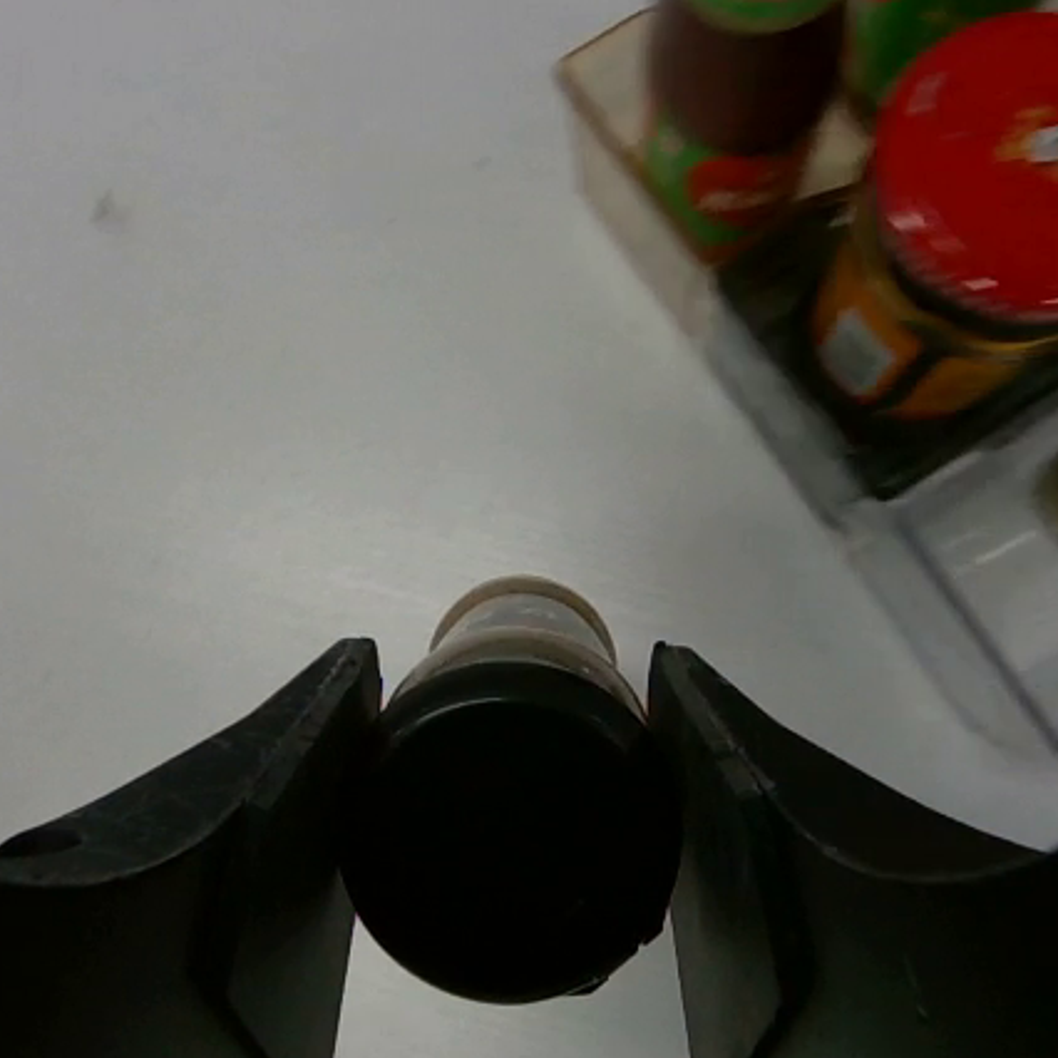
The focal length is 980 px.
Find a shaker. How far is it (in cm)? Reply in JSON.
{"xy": [515, 803], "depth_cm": 11.1}
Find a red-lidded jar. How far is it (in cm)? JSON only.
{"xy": [1029, 145], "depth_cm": 19.2}
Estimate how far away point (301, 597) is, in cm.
33.1
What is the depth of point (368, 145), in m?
0.360
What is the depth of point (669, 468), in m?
0.327
